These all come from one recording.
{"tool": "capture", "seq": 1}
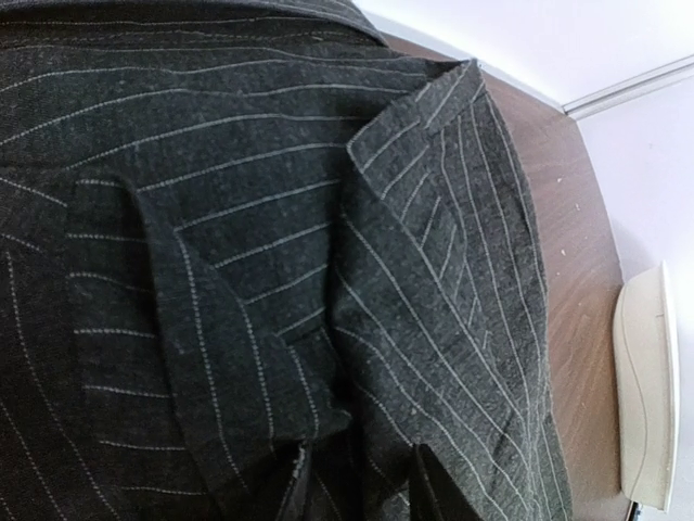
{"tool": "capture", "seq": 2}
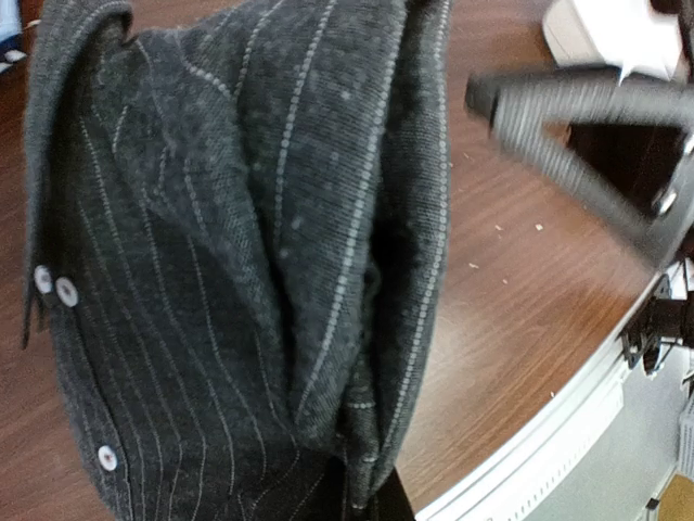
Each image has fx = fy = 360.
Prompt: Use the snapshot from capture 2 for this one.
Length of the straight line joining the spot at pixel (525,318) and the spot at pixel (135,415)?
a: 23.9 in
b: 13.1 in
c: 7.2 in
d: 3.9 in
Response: b

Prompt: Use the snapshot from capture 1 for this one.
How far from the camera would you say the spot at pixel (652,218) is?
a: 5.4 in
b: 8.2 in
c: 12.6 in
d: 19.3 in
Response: d

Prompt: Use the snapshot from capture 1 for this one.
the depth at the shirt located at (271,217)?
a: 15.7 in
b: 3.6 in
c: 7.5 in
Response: b

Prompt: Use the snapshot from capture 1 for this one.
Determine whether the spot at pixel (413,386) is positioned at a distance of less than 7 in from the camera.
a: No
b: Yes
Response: b

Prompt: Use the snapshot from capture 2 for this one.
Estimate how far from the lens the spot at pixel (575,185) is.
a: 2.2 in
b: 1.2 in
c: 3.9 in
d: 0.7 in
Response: c

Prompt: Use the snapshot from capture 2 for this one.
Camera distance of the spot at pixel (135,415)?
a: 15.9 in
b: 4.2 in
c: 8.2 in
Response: b

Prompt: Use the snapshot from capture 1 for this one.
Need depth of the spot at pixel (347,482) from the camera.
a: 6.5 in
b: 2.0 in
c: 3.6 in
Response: c

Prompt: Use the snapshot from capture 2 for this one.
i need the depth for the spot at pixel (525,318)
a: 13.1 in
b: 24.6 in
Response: a

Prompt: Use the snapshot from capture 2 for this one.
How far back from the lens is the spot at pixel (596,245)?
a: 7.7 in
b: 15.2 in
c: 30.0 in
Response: b

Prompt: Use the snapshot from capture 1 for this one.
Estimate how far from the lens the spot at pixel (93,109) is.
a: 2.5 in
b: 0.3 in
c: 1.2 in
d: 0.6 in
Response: a

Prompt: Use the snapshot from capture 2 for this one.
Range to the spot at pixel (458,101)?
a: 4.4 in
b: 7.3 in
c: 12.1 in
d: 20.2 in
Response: c

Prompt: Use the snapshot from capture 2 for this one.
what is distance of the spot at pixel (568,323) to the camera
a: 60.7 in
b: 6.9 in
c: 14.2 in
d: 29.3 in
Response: c

